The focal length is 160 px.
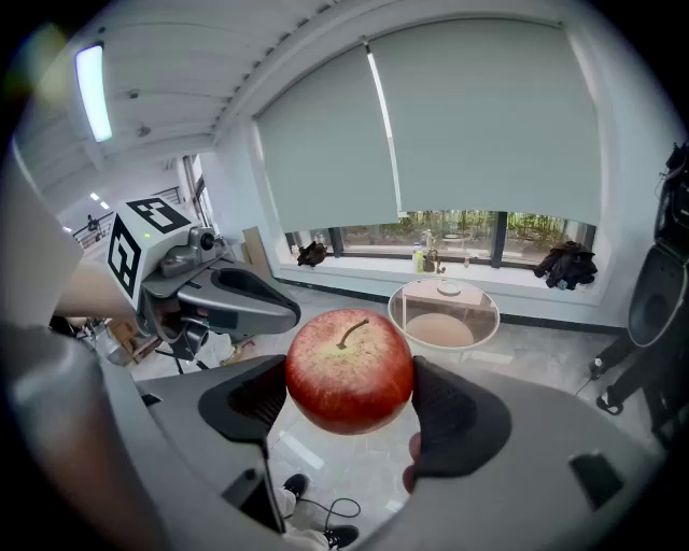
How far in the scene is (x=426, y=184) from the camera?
1.168m

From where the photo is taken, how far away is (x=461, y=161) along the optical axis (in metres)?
0.945

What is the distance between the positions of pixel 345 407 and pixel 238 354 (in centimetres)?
184.5

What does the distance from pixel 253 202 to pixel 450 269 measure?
2.720 meters

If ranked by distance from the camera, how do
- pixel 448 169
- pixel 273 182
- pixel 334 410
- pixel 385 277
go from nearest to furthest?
pixel 334 410
pixel 448 169
pixel 385 277
pixel 273 182

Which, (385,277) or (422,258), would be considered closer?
(422,258)

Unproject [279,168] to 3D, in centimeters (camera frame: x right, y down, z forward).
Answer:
(-91.3, -145.7, 186.5)

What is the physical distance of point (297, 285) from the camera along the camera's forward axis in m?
2.528

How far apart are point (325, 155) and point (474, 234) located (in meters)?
1.690

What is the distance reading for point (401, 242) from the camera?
1.756 meters

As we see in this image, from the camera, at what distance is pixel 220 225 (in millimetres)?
3294

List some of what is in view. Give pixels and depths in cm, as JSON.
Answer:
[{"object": "red apple", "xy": [349, 369], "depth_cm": 6.9}]

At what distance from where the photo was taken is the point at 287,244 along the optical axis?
2.545 metres

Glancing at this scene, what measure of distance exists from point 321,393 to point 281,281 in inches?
113.94

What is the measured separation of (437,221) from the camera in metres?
1.435

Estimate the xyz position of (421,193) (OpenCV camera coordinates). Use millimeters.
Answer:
(633, -707, 1224)

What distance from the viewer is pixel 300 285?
2.477m

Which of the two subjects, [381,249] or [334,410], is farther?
[381,249]
